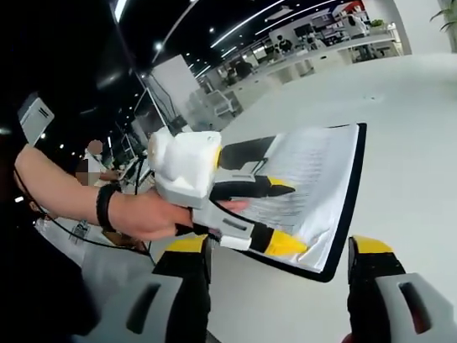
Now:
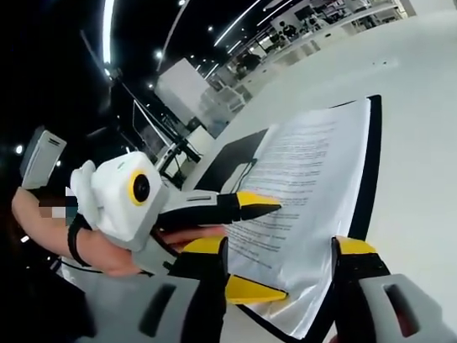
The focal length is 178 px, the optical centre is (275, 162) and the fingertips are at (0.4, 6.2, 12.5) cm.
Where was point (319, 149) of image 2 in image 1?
[320, 156]
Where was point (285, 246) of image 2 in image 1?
[301, 214]
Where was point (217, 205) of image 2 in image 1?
[255, 182]
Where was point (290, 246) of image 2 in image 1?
[305, 214]
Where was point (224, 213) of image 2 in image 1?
[258, 189]
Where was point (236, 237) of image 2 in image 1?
[257, 211]
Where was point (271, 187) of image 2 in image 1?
[285, 177]
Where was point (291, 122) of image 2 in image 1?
[296, 133]
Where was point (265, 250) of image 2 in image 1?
[286, 216]
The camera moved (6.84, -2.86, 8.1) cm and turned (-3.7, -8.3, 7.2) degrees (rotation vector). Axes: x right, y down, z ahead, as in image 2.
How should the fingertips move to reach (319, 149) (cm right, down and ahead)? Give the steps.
In image 1: (320, 156)
Lens distortion: small
With the camera's turn undone = (320, 156) rotated by (3.7, 8.3, -7.2) degrees = (347, 136)
Parallax in x = 347 - 319 = 28 px
Pixels from centre = 347 - 275 = 72 px
Depth = (focal length * move right - pixels from centre * move ahead) / parallax = (178 * 6.84 - 72 * 8.1) / 28 = (1217.52 - 583.2) / 28 = 634.32 / 28 = 22.7 cm
Right of the camera ≈ 5.8 cm
Down from the camera ≈ -1.8 cm
From the fingertips = (right, down, depth) - fingertips = (5.8, -1.8, 22.7) - (0.4, 6.2, 12.5) = (5.4, -8.0, 10.2) cm
Would closing now pinch that exact spot? no
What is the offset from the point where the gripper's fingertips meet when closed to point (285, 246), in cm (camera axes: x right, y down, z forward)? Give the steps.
In image 1: (301, 214)
Lens distortion: small
With the camera's turn undone = (301, 214) rotated by (3.7, 8.3, -7.2) degrees = (333, 198)
Parallax in x = 333 - 285 = 48 px
Pixels from centre = 333 - 275 = 58 px
Depth = (focal length * move right - pixels from centre * move ahead) / parallax = (178 * 6.84 - 58 * 8.1) / 48 = (1217.52 - 469.8) / 48 = 747.72 / 48 = 15.6 cm
Right of the camera ≈ 0.9 cm
Down from the camera ≈ 8.0 cm
From the fingertips = (right, down, depth) - fingertips = (0.9, 8.0, 15.6) - (0.4, 6.2, 12.5) = (0.5, 1.8, 3.1) cm
Would closing now pinch that exact spot? no
